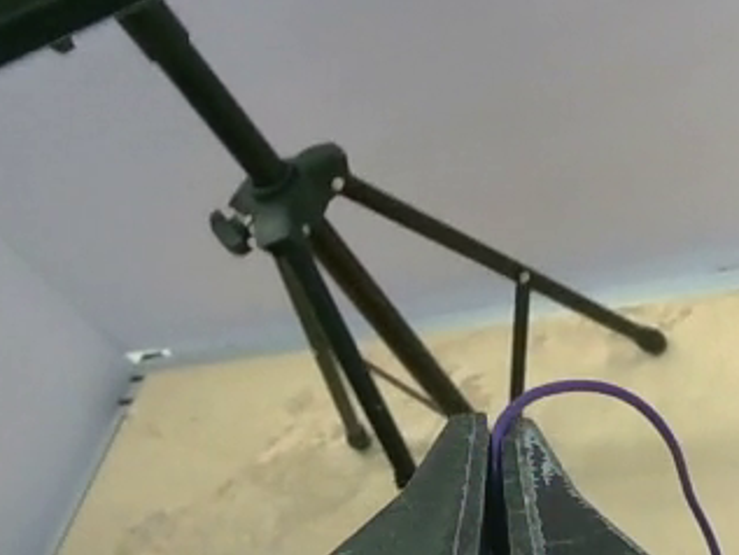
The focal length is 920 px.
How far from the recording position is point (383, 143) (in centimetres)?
70.6

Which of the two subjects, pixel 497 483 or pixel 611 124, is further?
pixel 611 124

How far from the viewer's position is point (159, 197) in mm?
833

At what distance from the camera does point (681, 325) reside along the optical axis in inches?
26.05

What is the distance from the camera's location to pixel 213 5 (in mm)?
664

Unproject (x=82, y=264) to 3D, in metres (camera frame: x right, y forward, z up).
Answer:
(-0.275, 0.942, 0.011)

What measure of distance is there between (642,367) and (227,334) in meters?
0.451

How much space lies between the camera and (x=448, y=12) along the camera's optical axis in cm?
60.9

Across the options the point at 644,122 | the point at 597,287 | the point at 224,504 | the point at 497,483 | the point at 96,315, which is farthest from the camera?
the point at 96,315

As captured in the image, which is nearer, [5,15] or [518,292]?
[5,15]

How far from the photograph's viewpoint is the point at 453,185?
71.4cm

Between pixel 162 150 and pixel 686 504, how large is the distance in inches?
19.71

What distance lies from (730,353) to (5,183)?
0.649 m

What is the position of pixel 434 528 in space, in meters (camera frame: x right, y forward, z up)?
(0.007, 0.094, -0.026)

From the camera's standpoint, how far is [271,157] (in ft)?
1.519

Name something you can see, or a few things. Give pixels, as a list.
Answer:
- purple wire (679, 458)

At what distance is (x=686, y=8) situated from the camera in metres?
0.553

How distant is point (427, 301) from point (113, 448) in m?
0.350
